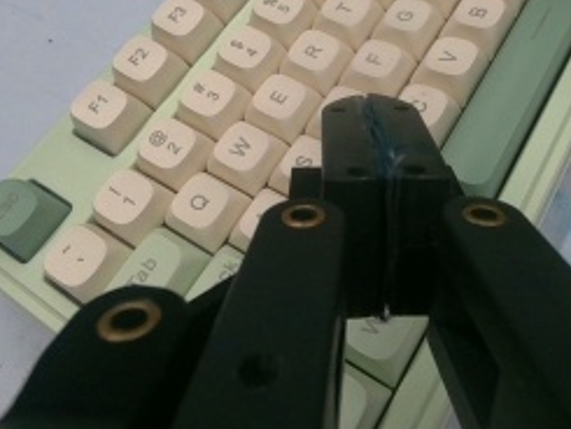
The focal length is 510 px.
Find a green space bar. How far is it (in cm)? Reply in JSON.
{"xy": [530, 33], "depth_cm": 14.5}
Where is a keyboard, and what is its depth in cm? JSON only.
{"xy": [311, 43], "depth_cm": 15.4}
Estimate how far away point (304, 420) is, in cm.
4.4
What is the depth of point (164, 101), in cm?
15.8
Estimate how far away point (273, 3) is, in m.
0.161
